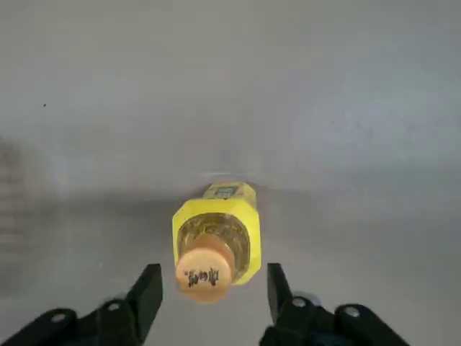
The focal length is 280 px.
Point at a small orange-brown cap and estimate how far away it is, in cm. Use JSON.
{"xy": [205, 267], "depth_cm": 13.5}
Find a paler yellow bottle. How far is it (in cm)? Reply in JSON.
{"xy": [217, 238], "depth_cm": 14.9}
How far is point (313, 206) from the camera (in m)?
0.343
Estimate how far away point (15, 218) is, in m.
0.361
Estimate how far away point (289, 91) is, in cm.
33.9
